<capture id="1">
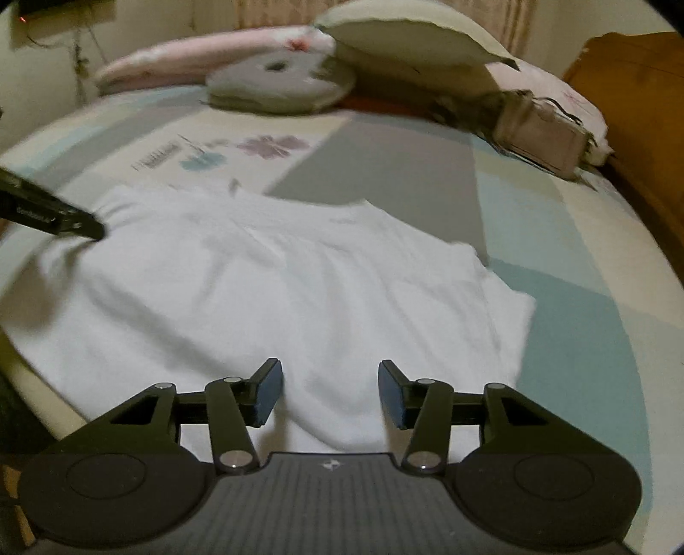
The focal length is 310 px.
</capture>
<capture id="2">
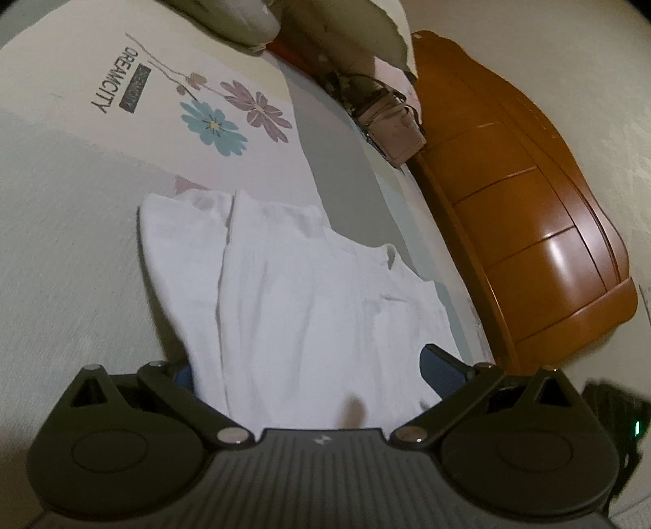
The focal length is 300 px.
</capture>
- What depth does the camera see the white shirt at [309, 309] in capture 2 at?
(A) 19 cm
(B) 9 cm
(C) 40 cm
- (A)
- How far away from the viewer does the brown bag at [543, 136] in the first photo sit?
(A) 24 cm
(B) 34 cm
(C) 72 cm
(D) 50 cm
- (D)
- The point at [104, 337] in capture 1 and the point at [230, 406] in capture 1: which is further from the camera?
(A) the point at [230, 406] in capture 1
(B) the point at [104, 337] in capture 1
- (B)
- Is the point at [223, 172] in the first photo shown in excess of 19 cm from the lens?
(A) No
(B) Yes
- (B)
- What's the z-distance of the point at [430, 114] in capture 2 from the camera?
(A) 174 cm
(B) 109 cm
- (B)
